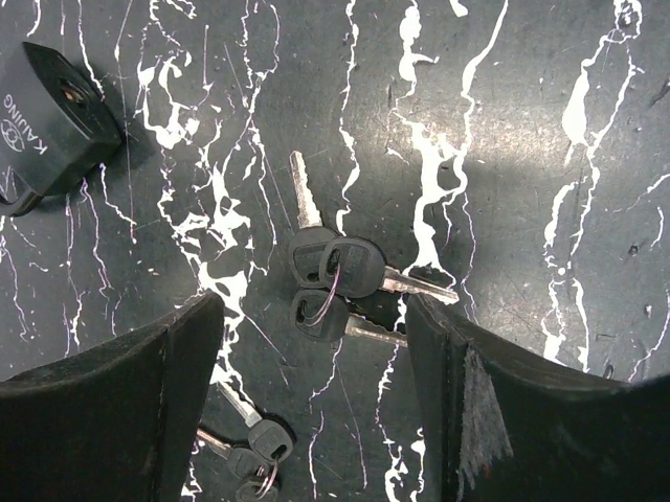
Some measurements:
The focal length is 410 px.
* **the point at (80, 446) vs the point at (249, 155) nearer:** The point at (80, 446).
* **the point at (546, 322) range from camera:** 178 millimetres.
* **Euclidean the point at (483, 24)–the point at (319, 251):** 115 millimetres.
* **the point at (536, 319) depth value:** 179 millimetres.
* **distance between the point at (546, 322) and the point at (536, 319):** 5 millimetres.
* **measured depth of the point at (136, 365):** 81 millimetres.
